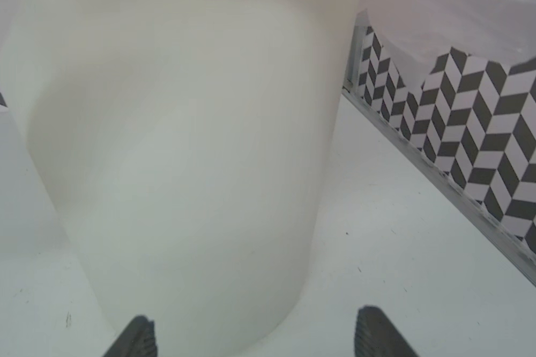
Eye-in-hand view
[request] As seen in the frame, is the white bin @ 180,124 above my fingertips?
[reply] Yes.
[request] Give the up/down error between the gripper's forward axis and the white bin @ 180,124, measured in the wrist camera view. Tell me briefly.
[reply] Approximately 3.1 cm up.
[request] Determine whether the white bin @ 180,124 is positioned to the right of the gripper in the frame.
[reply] no
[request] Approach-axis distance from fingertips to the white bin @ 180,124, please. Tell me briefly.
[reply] About 5.3 cm, forward only.
